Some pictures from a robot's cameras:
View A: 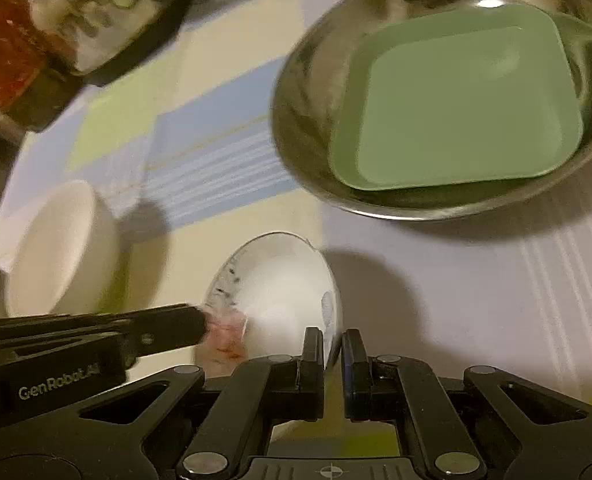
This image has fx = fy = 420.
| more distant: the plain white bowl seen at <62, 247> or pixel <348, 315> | The plain white bowl seen at <62, 247>. |
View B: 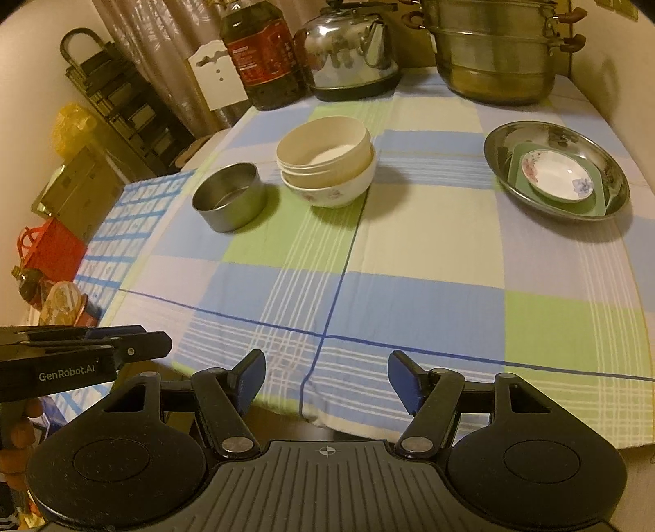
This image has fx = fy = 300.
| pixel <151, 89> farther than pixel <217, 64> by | 46 cm. |
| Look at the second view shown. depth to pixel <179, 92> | 169 cm. |
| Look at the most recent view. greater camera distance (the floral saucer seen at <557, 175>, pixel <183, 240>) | Pixel <183, 240>. |
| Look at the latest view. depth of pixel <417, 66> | 61 cm. |
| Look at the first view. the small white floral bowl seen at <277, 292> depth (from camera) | 19 cm. |
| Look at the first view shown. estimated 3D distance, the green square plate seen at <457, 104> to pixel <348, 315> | 13 cm. |
